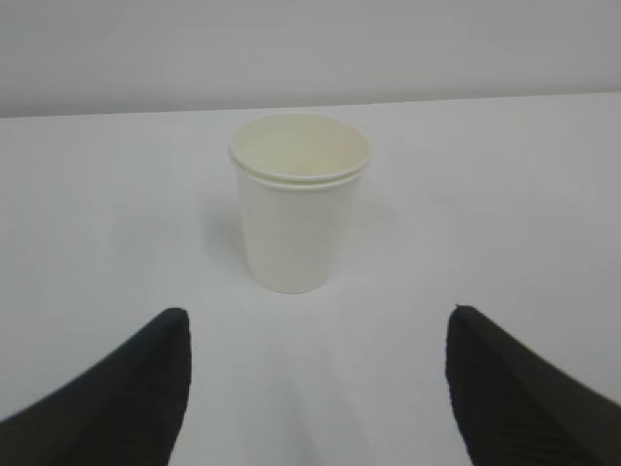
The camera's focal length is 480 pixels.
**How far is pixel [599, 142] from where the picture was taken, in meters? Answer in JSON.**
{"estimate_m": 0.489}

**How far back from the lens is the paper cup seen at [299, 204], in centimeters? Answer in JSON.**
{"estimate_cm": 23.5}

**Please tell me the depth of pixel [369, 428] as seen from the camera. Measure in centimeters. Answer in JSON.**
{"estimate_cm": 22.0}

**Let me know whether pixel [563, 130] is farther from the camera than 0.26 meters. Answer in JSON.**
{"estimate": true}

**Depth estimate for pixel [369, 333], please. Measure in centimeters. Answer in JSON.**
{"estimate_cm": 26.5}

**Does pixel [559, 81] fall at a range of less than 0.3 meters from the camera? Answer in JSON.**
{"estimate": false}

